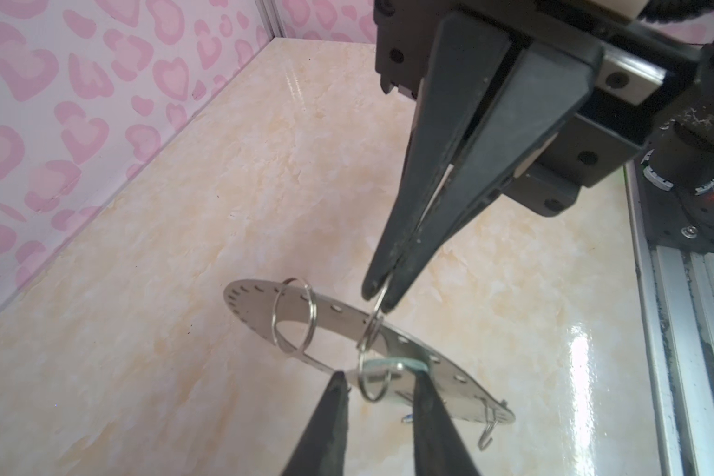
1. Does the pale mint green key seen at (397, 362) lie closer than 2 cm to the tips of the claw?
yes
